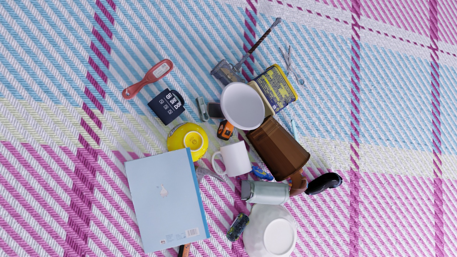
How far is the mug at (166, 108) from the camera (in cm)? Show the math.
Edges: (156, 115), (181, 95)
Actual size across the view ~ 8.9 cm
Apparent size = sqrt((181 - 156)**2 + (115 - 95)**2) = 32 px
Focal length ~ 330 px
Distance from the camera = focal length * actual size / apparent size = 330 * 8.9 / 32 = 91.8 cm
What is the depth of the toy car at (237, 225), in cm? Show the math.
Edges: (245, 214), (229, 240)
Actual size across the view ~ 9.1 cm
Apparent size = sqrt((245 - 229)**2 + (240 - 214)**2) = 31 px
Distance from the camera = focal length * actual size / apparent size = 330 * 9.1 / 31 = 96.9 cm
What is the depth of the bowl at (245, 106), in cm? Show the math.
Edges: (243, 82), (243, 130)
Actual size across the view ~ 13.8 cm
Apparent size = 130 - 82 = 48 px
Distance from the camera = focal length * actual size / apparent size = 330 * 13.8 / 48 = 94.9 cm
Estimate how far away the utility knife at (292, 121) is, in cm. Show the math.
Edges: (289, 105), (297, 142)
Actual size across the view ~ 12.1 cm
Apparent size = sqrt((297 - 289)**2 + (142 - 105)**2) = 38 px
Distance from the camera = focal length * actual size / apparent size = 330 * 12.1 / 38 = 105.1 cm
